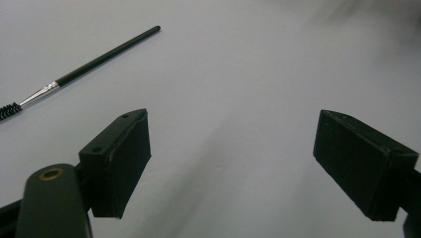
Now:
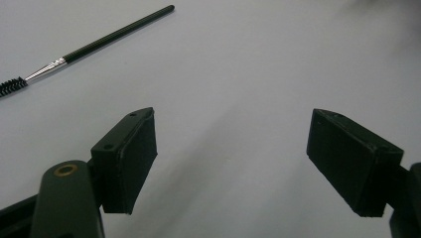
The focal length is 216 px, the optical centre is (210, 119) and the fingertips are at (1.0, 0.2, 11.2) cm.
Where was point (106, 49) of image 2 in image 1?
[96, 71]
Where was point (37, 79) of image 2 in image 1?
[30, 104]
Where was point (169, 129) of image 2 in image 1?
[164, 140]
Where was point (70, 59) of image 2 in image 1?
[62, 82]
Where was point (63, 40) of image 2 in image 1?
[55, 65]
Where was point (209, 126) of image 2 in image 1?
[203, 136]
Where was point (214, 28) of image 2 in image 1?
[200, 44]
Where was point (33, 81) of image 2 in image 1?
[27, 106]
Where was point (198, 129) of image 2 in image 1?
[192, 139]
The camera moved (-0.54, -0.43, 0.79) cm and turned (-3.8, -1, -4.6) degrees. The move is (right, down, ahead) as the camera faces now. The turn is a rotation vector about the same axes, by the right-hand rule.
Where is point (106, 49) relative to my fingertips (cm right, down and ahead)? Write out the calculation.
Match in image 1: (96, 71)
Lens distortion: small
With the camera's turn undone = (96, 71) rotated by (3.8, 1, 4.6) degrees = (104, 47)
Disparity in x = 104 - 106 = -2 px, too small to triangulate
Estimated depth ~ 18.5 cm
Right of the camera = (x - centre x) * depth / focal length = (106 - 210) * 18.5 / 216 = -8.9 cm
Down from the camera = (y - centre y) * depth / focal length = (49 - 119) * 18.5 / 216 = -6.0 cm
Offset = (right, down, depth) - fingertips = (-8.9, -6.0, 18.5) - (1.0, 0.2, 11.2) = (-9.9, -6.2, 7.3) cm
Would the fingertips close on that exact spot? no
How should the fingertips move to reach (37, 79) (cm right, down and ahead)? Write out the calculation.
Match in image 1: (30, 104)
Lens distortion: small
With the camera's turn undone = (30, 104) rotated by (3.8, 1, 4.6) degrees = (37, 76)
Disparity in y = 76 - 79 = -3 px, too small to triangulate
Estimated depth ~ 16.2 cm
Right of the camera = (x - centre x) * depth / focal length = (37 - 210) * 16.2 / 216 = -13.0 cm
Down from the camera = (y - centre y) * depth / focal length = (79 - 119) * 16.2 / 216 = -3.0 cm
Offset = (right, down, depth) - fingertips = (-13.0, -3.0, 16.2) - (1.0, 0.2, 11.2) = (-14.0, -3.2, 5.0) cm
Would the fingertips close on that exact spot? no
